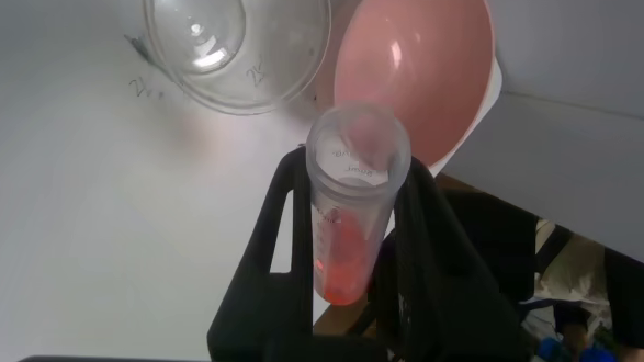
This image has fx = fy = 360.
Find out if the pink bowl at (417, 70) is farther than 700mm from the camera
No

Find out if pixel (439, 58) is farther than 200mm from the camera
Yes

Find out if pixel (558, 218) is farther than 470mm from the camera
Yes

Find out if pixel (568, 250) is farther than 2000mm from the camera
No

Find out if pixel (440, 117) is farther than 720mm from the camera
No

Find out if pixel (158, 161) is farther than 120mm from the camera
Yes

